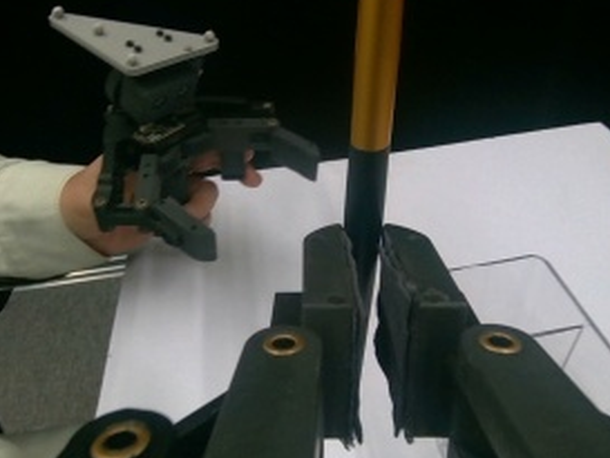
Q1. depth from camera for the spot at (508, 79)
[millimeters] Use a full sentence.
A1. The camera is separated from the spot at (508, 79) by 1131mm.

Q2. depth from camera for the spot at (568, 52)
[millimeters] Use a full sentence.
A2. The camera is separated from the spot at (568, 52) by 1116mm.

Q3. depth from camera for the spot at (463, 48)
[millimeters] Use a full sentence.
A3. The camera is separated from the spot at (463, 48) by 1058mm.

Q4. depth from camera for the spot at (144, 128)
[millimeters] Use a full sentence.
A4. The camera is separated from the spot at (144, 128) by 304mm.

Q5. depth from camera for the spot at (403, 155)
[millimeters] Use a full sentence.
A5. The camera is separated from the spot at (403, 155) by 494mm.

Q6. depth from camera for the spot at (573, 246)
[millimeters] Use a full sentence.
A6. The camera is separated from the spot at (573, 246) by 383mm.

